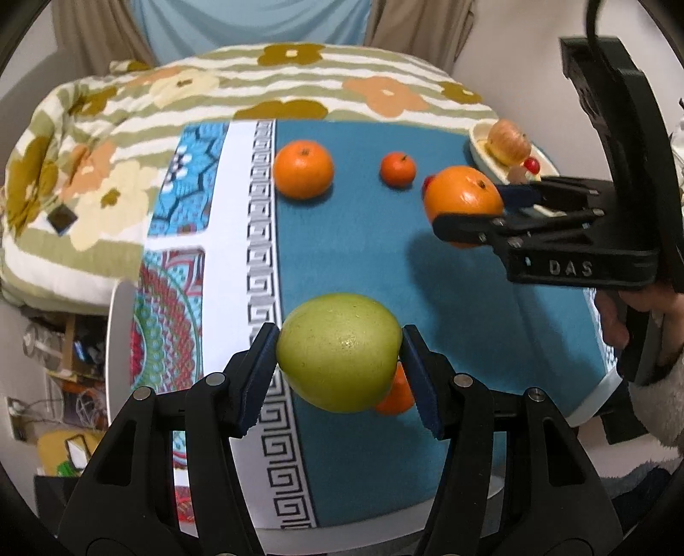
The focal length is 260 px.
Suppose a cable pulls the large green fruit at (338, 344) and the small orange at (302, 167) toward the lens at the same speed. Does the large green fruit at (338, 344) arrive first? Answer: yes
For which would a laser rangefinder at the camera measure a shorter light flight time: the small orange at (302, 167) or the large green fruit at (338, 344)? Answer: the large green fruit
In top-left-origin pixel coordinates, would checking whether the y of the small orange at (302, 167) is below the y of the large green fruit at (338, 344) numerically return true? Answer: yes
